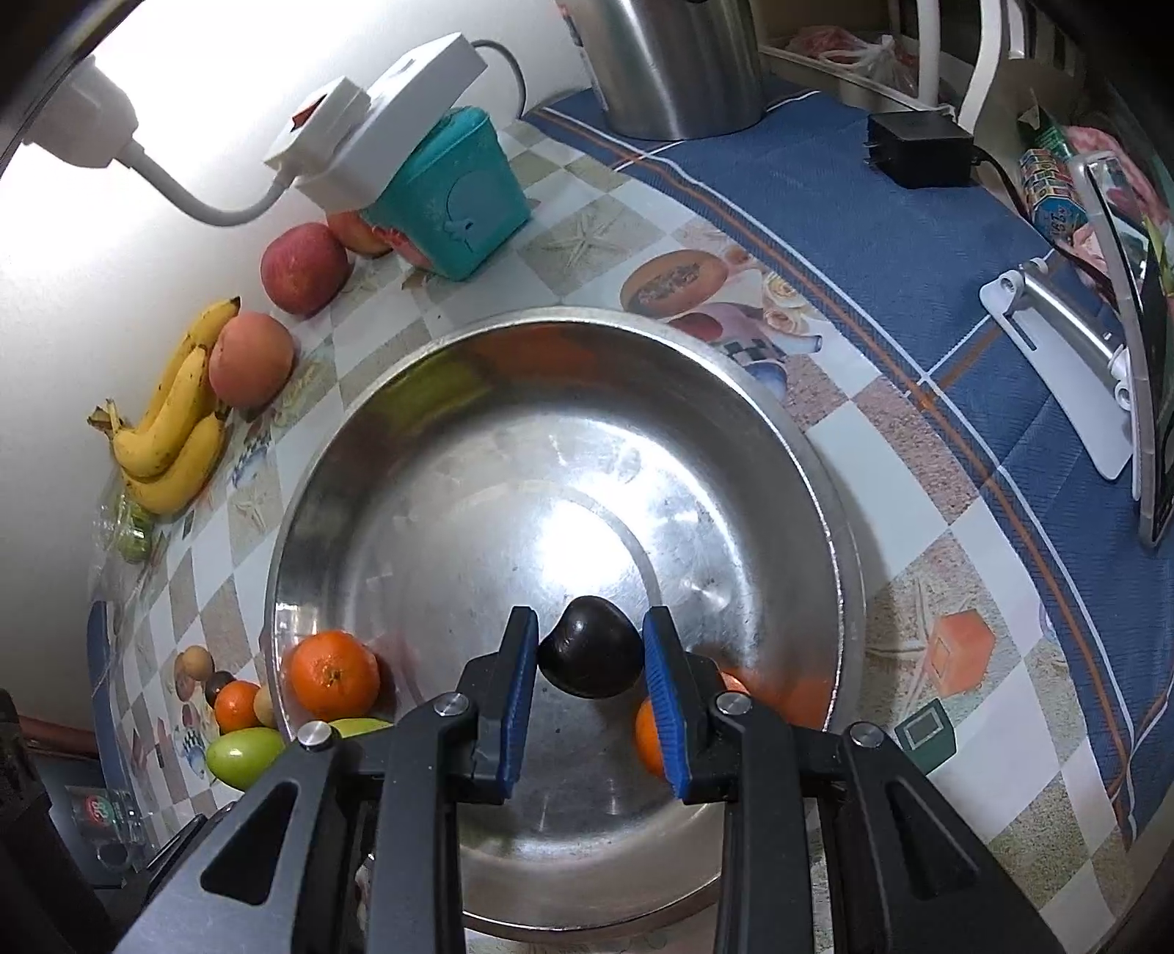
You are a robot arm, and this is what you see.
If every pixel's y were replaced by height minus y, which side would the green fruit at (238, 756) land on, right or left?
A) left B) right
A) left
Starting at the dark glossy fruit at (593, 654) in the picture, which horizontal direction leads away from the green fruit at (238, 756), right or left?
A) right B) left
A) right
